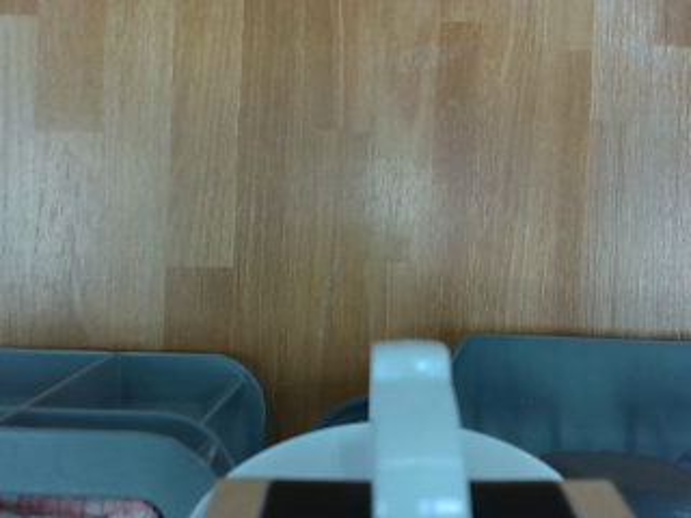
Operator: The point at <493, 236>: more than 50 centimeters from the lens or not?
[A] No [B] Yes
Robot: [A]
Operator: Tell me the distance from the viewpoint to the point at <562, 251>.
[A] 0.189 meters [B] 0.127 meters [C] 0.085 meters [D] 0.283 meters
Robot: [D]
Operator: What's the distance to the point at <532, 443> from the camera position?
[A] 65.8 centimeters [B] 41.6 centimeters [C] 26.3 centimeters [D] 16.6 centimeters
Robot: [C]
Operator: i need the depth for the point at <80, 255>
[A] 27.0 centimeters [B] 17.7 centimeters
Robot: [A]
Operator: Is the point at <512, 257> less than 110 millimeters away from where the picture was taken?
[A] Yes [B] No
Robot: [B]
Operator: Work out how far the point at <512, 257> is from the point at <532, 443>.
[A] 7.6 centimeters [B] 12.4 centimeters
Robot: [A]
